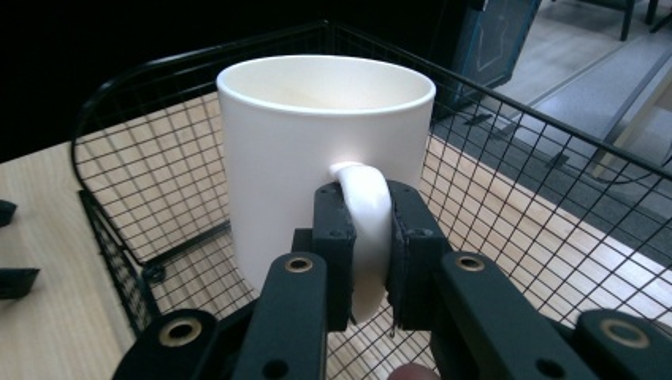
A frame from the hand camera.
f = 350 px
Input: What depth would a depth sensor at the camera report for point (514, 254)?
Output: The camera sees point (514, 254) at a depth of 12.1 inches.
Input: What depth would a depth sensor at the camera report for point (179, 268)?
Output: The camera sees point (179, 268) at a depth of 11.4 inches.
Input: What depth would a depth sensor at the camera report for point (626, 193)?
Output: The camera sees point (626, 193) at a depth of 49.3 inches.
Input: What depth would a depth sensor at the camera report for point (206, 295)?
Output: The camera sees point (206, 295) at a depth of 10.7 inches.
